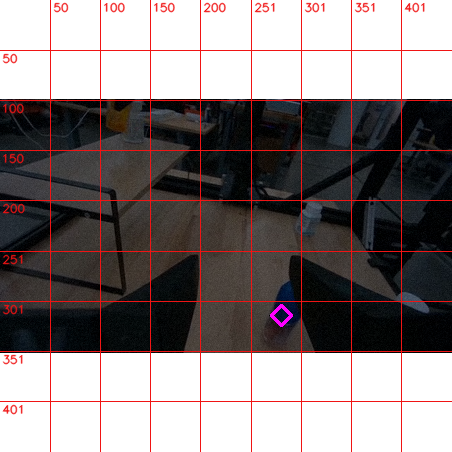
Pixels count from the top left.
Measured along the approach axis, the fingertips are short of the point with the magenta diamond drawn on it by fifteen centimetres.
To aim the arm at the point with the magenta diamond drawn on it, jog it six centimetres to the right and sixteen centimetres down.
